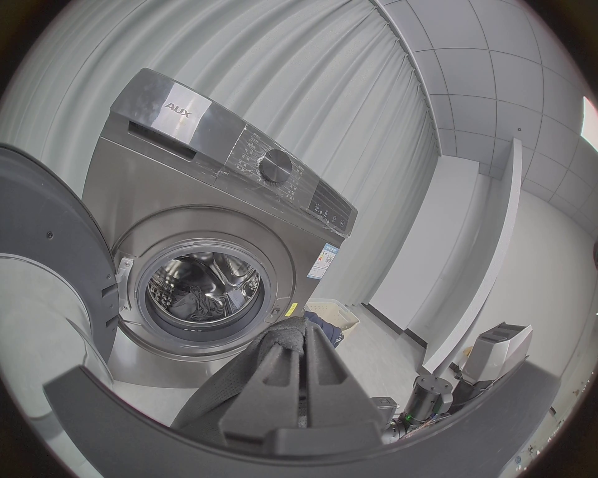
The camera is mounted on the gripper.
depth reading for the surface at 369,119: 0.993 m
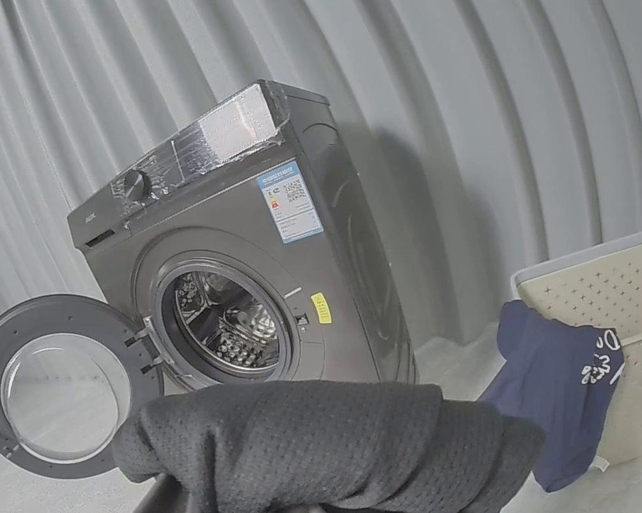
depth reading for the surface at 61,310: 0.553 m
